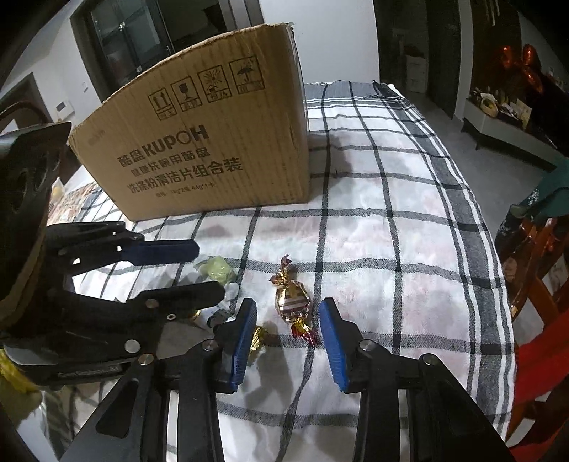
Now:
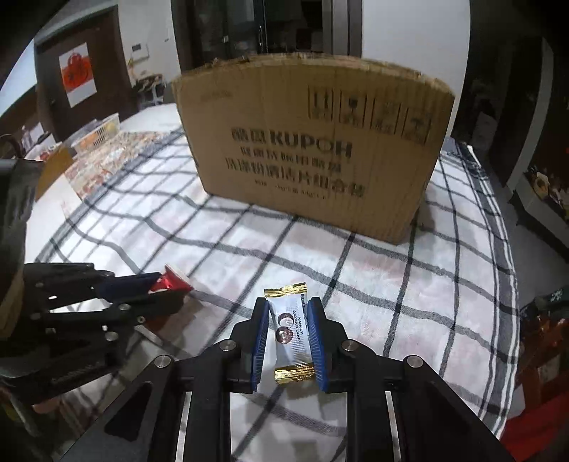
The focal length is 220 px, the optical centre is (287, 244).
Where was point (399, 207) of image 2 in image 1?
[281, 161]
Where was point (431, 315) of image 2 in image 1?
[362, 262]
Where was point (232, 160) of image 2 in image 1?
[132, 184]
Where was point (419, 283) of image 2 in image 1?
[340, 232]
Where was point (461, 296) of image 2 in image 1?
[400, 231]
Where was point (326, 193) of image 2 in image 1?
[211, 179]
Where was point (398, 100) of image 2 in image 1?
[218, 62]
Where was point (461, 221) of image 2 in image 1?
[385, 154]
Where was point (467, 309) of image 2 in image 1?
[413, 242]
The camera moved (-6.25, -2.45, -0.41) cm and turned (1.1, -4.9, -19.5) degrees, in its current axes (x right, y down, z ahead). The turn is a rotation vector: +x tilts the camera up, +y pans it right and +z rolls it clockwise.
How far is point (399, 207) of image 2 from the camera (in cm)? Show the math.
Same point in image 1: (281, 161)
Lens distortion: too large to triangulate
Depth by eye ≈ 16.2 cm
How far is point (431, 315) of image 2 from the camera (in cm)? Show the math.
Same point in image 1: (362, 262)
Lens distortion: too large to triangulate
Depth by eye ≈ 15.1 cm
